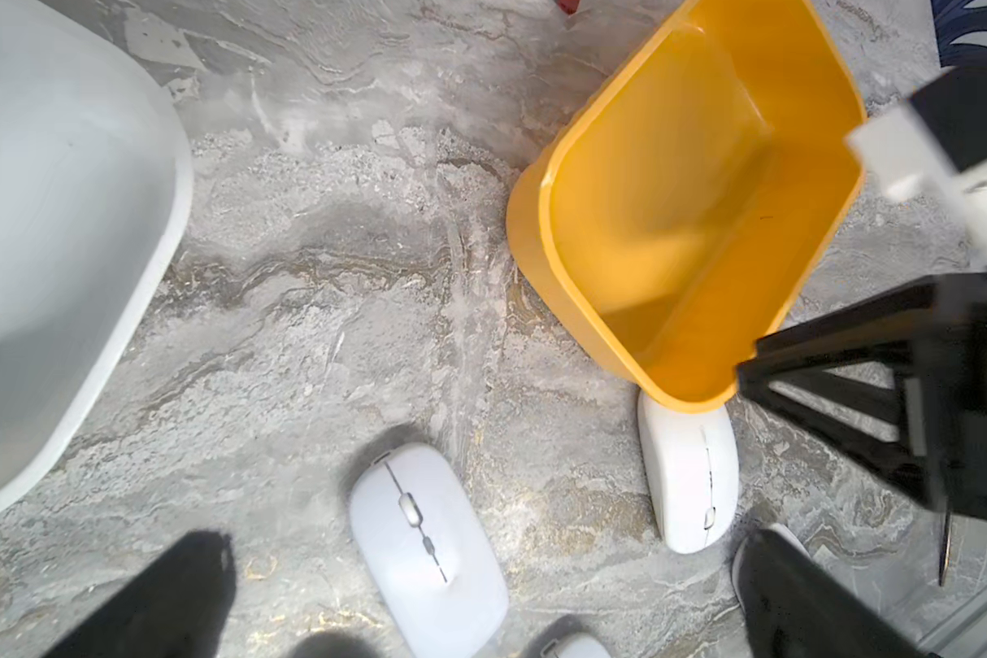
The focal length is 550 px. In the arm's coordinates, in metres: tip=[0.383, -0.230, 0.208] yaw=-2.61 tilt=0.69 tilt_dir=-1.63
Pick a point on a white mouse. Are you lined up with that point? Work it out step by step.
White mouse: pixel (418, 529)
Going straight down, the gripper lands at: (322, 402)
Gap right in the image ≈ 0.044 m
Gap up in the image ≈ -0.056 m
Image right, in the arm's axes = (cos(yaw), sin(yaw)) = (cos(-2.61), sin(-2.61)) = (-0.862, -0.507)
Image up, in the arm's axes = (-sin(yaw), cos(yaw)) = (0.507, -0.862)
Move = gap right * image right + gap up * image up = 0.044 * (-0.862, -0.507) + (-0.056) * (0.507, -0.862) = (-0.066, 0.026) m
New position = tip + move = (0.383, -0.230) + (-0.066, 0.026) = (0.317, -0.204) m
Distance to move = sqrt((-0.066)^2 + 0.026^2) = 0.071 m
Lined up (within 0.02 m)? 0.071 >= 0.02, so no
